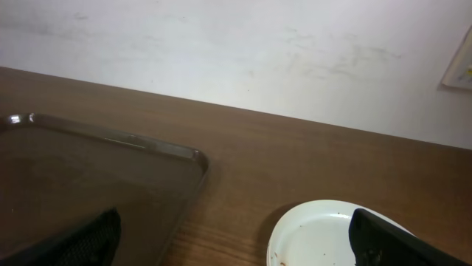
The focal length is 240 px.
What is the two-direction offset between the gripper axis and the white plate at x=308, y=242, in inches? right: 3.4 in, down: 6.4 in
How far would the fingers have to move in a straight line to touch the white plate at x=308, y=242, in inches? 8.8 in
